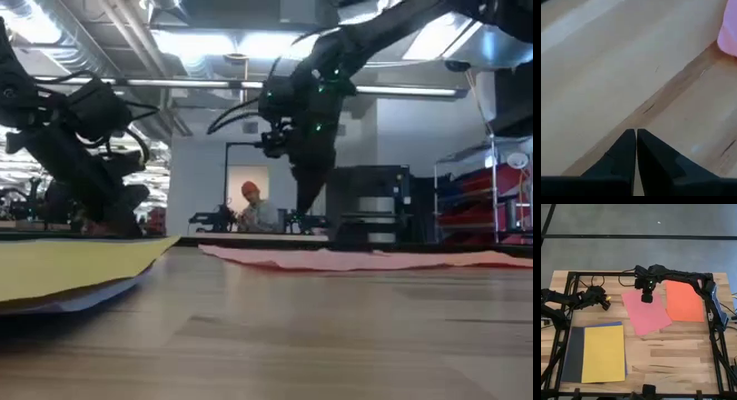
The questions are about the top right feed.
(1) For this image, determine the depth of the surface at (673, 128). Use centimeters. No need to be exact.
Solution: ~14 cm
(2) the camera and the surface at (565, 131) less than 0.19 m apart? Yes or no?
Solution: Yes
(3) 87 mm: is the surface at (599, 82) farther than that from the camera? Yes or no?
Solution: Yes
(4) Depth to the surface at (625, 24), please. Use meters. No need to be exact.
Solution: ~0.19 m
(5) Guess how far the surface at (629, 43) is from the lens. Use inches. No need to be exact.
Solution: ~7 in
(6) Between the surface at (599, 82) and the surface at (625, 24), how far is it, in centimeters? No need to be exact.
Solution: ~7 cm
